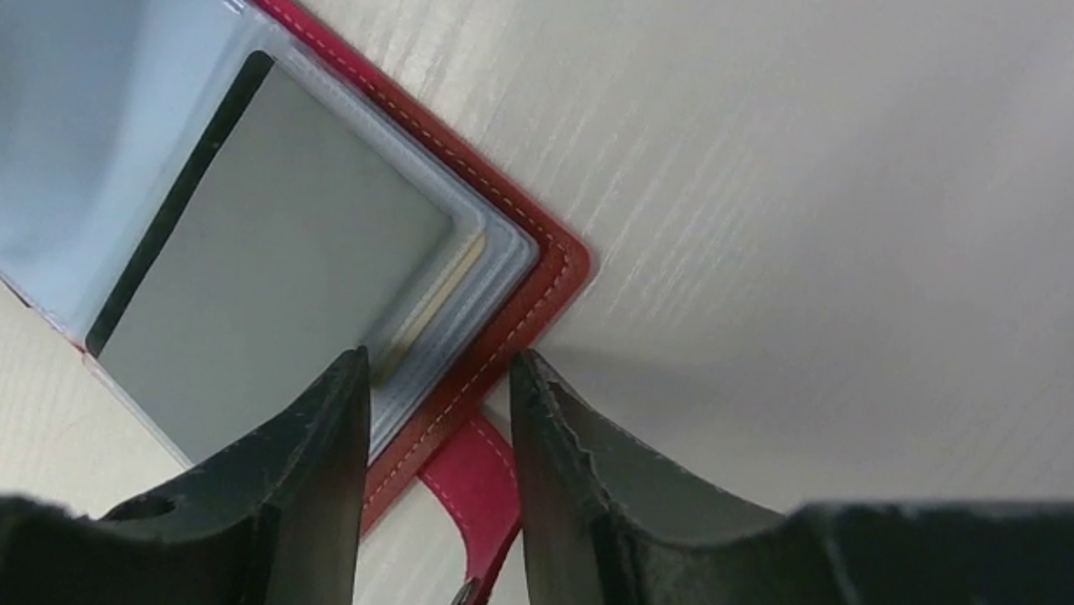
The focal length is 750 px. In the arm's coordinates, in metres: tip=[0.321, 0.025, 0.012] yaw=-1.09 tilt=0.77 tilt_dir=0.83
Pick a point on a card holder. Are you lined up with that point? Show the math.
Card holder: at (530, 249)
Spot straight below the gripper: (440, 363)
Error right in the picture ≈ 0.017 m
Error up in the picture ≈ 0.023 m
Picture right, in the arm's axes = (cos(yaw), sin(yaw)) = (cos(-1.09), sin(-1.09)) = (0.462, -0.887)
Picture up, in the arm's axes = (-sin(yaw), cos(yaw)) = (0.887, 0.462)
Move = error right * picture right + error up * picture up = 0.017 * (0.462, -0.887) + 0.023 * (0.887, 0.462) = (0.028, -0.004) m
Target = tip + move = (0.321, 0.025) + (0.028, -0.004) = (0.349, 0.021) m
Distance to move = sqrt(0.028^2 + (-0.004)^2) = 0.028 m
Lined up (within 0.02 m)? 0.028 >= 0.02, so no
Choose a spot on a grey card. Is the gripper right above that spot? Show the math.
Grey card: at (270, 259)
Spot straight below the gripper: (440, 363)
Error right in the picture ≈ -0.037 m
Error up in the picture ≈ 0.019 m
Picture right, in the arm's axes = (cos(yaw), sin(yaw)) = (cos(-1.09), sin(-1.09)) = (0.462, -0.887)
Picture up, in the arm's axes = (-sin(yaw), cos(yaw)) = (0.887, 0.462)
Move = error right * picture right + error up * picture up = -0.037 * (0.462, -0.887) + 0.019 * (0.887, 0.462) = (0.000, 0.042) m
Target = tip + move = (0.321, 0.025) + (0.000, 0.042) = (0.321, 0.067) m
Distance to move = sqrt(0.000^2 + 0.042^2) = 0.042 m
Lined up (within 0.02 m)? 0.042 >= 0.02, so no
